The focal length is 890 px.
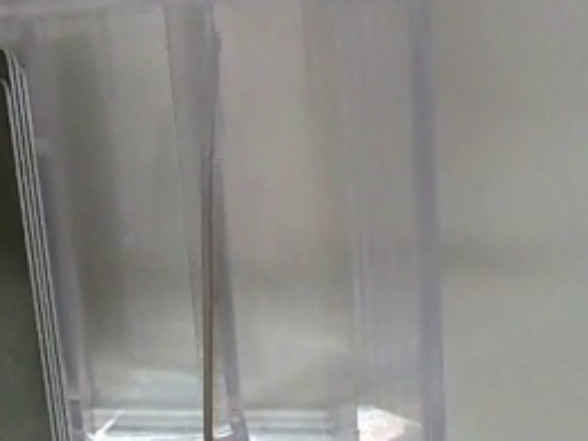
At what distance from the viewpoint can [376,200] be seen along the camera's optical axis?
19.8cm

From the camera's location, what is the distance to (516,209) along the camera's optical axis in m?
0.199

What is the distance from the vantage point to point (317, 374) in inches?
8.31

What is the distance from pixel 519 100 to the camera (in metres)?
0.193

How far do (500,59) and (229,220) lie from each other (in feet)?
0.224

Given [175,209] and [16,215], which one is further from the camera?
[175,209]

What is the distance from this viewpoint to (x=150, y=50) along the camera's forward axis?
197mm

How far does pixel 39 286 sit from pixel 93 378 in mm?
59

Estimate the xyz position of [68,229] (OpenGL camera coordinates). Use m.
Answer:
(-0.054, -0.002, -0.210)

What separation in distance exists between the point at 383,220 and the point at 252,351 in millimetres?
44

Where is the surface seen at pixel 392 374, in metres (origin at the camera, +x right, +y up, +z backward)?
(0.022, -0.035, -0.209)

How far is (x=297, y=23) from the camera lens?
7.57 inches

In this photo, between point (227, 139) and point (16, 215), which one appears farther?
point (227, 139)

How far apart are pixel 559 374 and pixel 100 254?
109 millimetres

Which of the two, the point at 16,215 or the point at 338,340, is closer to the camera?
the point at 16,215

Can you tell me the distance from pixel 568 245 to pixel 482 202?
0.067 feet

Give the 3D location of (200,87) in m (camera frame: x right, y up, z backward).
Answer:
(-0.021, 0.030, -0.196)

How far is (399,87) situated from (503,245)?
0.042 meters

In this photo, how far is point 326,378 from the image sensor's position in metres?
0.211

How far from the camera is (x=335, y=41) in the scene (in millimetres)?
192

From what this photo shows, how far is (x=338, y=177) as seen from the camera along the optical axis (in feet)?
0.649
